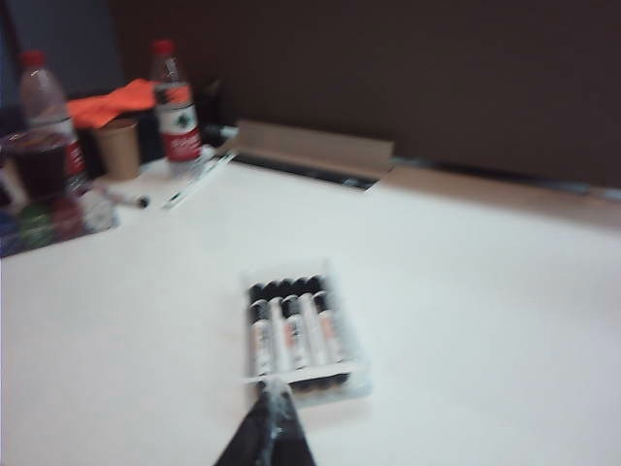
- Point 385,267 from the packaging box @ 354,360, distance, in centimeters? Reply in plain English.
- The actual distance between point 385,267 and the packaging box @ 354,360 is close to 16.7 cm.
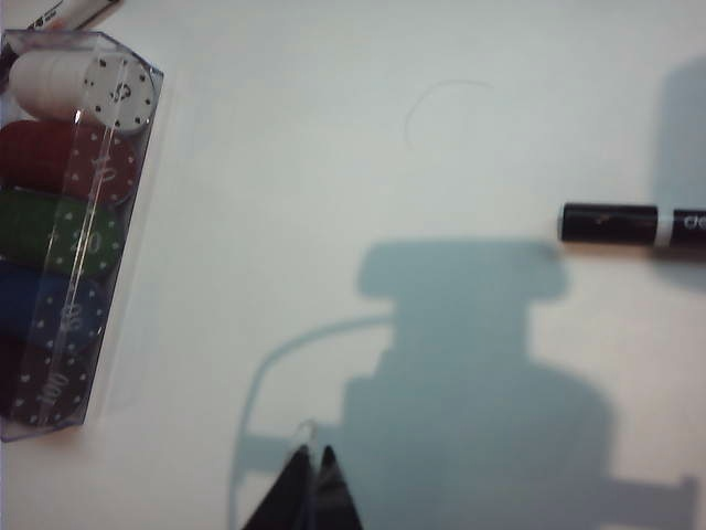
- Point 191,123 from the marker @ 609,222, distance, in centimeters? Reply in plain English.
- The actual distance between point 191,123 and the marker @ 609,222 is close to 21.2 cm.
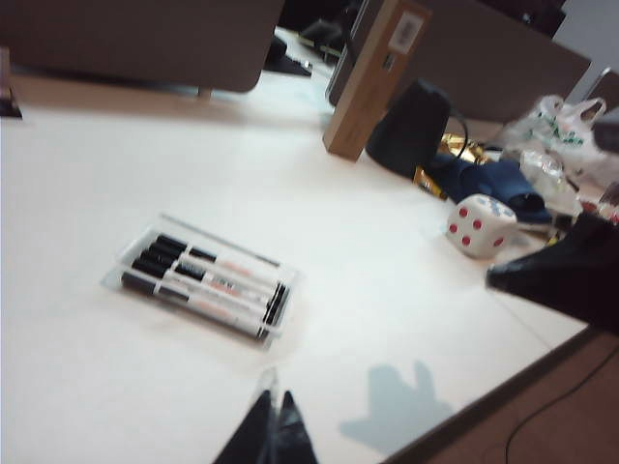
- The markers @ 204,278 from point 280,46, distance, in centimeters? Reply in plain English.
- The actual distance between the markers @ 204,278 and point 280,46 is close to 98.1 cm.
